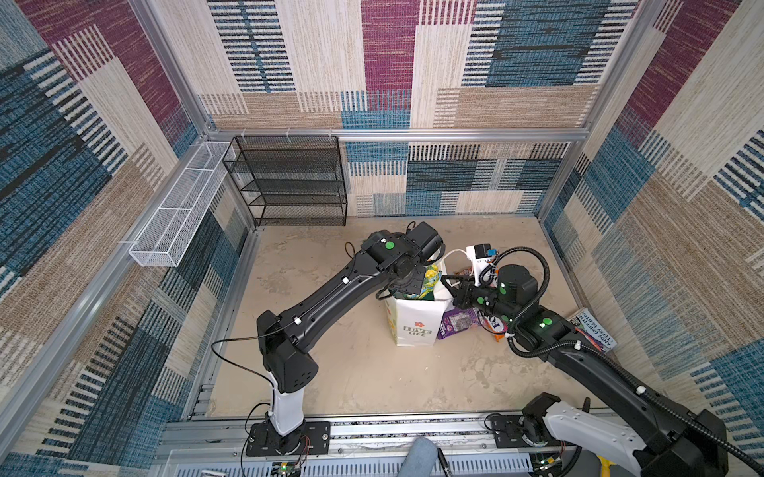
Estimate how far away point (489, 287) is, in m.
0.66
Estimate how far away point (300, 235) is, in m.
1.19
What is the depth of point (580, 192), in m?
1.04
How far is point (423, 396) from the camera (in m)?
0.82
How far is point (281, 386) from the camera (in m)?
0.49
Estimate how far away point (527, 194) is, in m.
1.22
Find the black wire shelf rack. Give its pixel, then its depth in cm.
(292, 180), 113.5 cm
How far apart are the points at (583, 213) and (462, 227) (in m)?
0.41
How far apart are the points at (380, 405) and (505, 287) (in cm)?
47.1
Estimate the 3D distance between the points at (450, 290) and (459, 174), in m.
0.58
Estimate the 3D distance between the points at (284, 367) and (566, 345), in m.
0.46
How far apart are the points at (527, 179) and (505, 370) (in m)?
0.72
